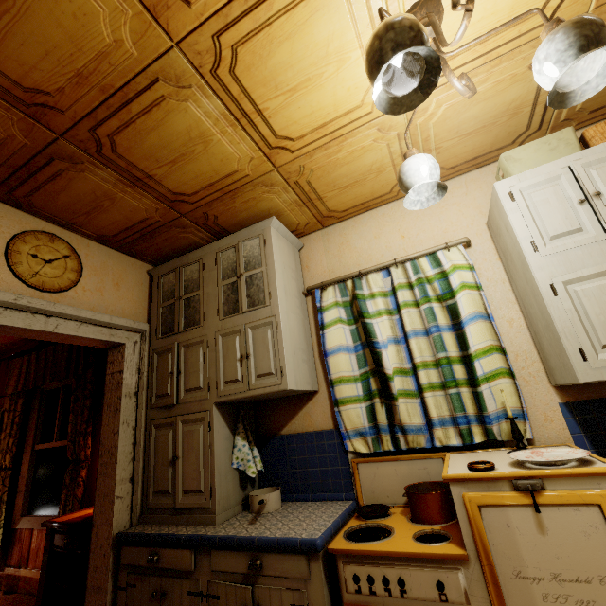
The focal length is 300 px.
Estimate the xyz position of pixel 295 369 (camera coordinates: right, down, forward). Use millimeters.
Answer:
(-49, 460, 2086)

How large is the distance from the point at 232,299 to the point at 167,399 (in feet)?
3.01

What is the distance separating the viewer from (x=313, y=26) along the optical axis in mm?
1297

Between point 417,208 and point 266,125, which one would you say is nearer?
point 417,208

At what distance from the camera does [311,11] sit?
4.10 ft

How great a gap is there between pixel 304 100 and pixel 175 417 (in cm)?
225

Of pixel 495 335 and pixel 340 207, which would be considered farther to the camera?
pixel 340 207

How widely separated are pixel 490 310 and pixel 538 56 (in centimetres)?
137

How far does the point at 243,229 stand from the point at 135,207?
78 centimetres

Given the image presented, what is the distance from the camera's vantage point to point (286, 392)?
2072mm

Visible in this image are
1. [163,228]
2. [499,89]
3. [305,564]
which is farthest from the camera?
[163,228]

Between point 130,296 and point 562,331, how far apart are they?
2984 millimetres

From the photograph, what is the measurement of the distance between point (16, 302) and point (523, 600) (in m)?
2.91

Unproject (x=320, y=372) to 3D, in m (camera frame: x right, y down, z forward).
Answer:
(0.14, 0.55, 2.39)

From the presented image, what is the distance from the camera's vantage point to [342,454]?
213cm

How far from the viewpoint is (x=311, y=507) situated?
198cm

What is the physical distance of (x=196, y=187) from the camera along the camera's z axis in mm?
2076

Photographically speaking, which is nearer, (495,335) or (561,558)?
(561,558)

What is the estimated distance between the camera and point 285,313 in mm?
2172

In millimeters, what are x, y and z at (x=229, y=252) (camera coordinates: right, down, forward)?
(-602, -416, 2486)

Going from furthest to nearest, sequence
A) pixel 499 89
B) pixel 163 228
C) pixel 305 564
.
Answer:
1. pixel 163 228
2. pixel 499 89
3. pixel 305 564

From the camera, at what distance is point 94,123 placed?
5.14 ft

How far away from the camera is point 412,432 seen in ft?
6.28
